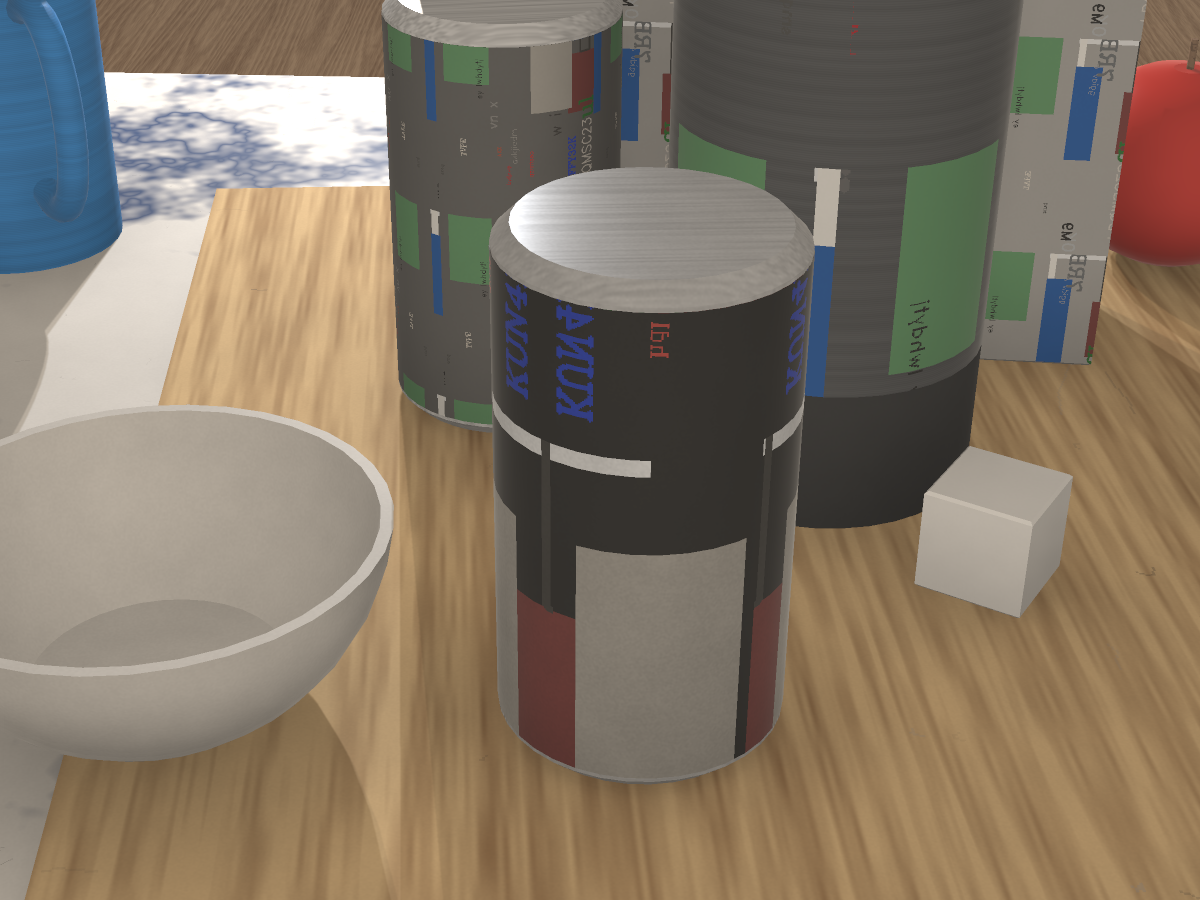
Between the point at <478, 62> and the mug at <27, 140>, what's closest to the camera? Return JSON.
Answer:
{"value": "point at <478, 62>"}
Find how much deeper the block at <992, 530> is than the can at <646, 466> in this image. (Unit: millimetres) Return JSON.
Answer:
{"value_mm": 94}
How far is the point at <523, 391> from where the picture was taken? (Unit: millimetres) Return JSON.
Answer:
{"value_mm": 385}
